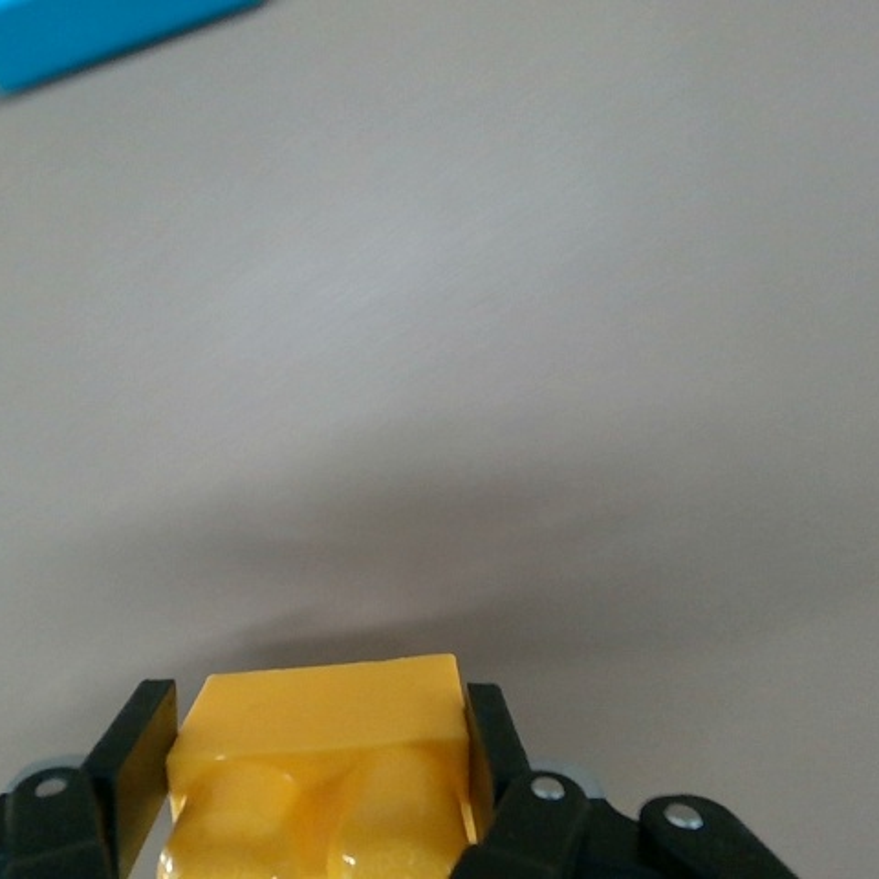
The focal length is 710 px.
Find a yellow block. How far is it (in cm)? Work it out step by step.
Position in the image: (325, 770)
Edge pixels: (169, 767), (467, 767)
Size in the image = 467 - 169 = 298 px
Physical size ≈ 6.0 cm
Distance from the camera = focal length · physical size / size in the image = 710 · 6.0 / 298 = 14.3 cm
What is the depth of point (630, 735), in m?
0.234
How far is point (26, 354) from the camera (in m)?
0.227
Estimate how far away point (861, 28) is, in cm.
21.3
